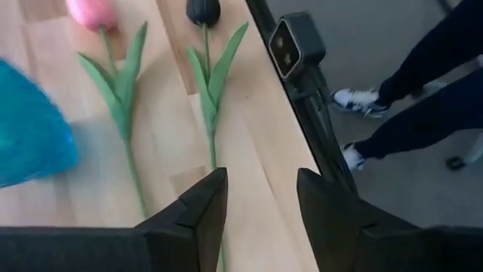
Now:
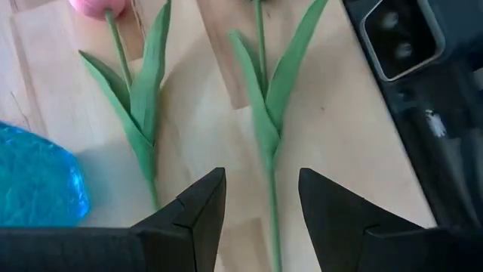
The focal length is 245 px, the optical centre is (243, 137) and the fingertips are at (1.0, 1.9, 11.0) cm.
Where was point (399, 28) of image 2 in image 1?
[285, 46]
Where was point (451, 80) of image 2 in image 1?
[314, 76]
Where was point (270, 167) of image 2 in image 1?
[210, 131]
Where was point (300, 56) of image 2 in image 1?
[230, 60]
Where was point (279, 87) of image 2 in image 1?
[217, 80]
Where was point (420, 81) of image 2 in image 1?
[302, 79]
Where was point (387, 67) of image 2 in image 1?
[282, 69]
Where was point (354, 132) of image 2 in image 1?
[267, 111]
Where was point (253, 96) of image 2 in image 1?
[201, 87]
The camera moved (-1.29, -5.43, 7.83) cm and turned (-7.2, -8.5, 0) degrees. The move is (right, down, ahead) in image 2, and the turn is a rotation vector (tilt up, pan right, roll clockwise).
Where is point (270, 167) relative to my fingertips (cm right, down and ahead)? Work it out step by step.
Same point in image 1: (210, 131)
Lens distortion: small
Corrected for the turn = (210, 131) rotated by (7.2, 8.5, 0) degrees = (246, 100)
Disparity in y = 100 - 167 = -67 px
Pixels from centre = 100 - 137 = -37 px
Depth = (focal length × move down - pixels from centre × move ahead) / disparity = (245 × (-5.43) - (-37) × 7.83) / (-67) = (-1330.35 - (-289.71)) / (-67) = -1040.64 / (-67) = 15.5 cm
Right of the camera = (x - centre x) × depth / focal length = (270 - 243) × 15.5 / 245 = 1.7 cm
Down from the camera = (y - centre y) × depth / focal length = (167 - 137) × 15.5 / 245 = 1.9 cm
From the fingertips = (right, down, depth) - fingertips = (1.7, 1.9, 15.5) - (1.0, 1.9, 11.0) = (0.7, 0.0, 4.5) cm
If I closed now, would that point be between the fingertips? no
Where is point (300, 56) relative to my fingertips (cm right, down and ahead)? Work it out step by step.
Same point in image 1: (230, 60)
Lens distortion: small
Corrected for the turn = (230, 60) rotated by (7.2, 8.5, 0) degrees = (267, 24)
Disparity in x = 267 - 300 = -33 px
Pixels from centre = 267 - 243 = 24 px
Depth = (focal length × move right - pixels from centre × move ahead) / disparity = (245 × (-1.29) - 24 × 7.83) / (-33) = (-316.05 - 187.92) / (-33) = -503.97 / (-33) = 15.3 cm
Right of the camera = (x - centre x) × depth / focal length = (300 - 243) × 15.3 / 245 = 3.6 cm
Down from the camera = (y - centre y) × depth / focal length = (56 - 137) × 15.3 / 245 = -5.1 cm
From the fingertips = (right, down, depth) - fingertips = (3.6, -5.1, 15.3) - (1.0, 1.9, 11.0) = (2.6, -7.0, 4.3) cm
If I closed now, would that point be between the fingertips? no
